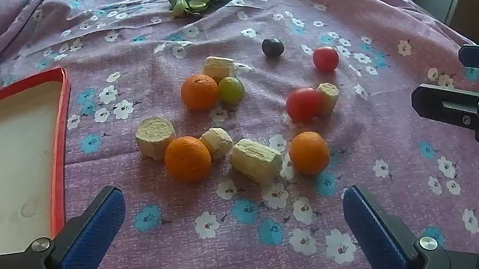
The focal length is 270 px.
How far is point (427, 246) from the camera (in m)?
0.059
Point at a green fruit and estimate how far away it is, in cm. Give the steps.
Location: (232, 91)
Endpoints: (231, 77), (231, 105)
Span in pixels = 105 - 77 = 28 px
Actual span ~ 2.7 cm
Depth = focal length * actual span / span in pixels = 270 * 2.7 / 28 = 26.0 cm
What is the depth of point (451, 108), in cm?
9.9
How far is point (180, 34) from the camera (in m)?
0.369
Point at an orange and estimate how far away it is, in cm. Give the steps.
Location: (186, 158)
Endpoints: (164, 159), (211, 159)
Span in pixels = 211 - 164 = 47 px
Actual span ~ 3.5 cm
Depth = focal length * actual span / span in pixels = 270 * 3.5 / 47 = 20.1 cm
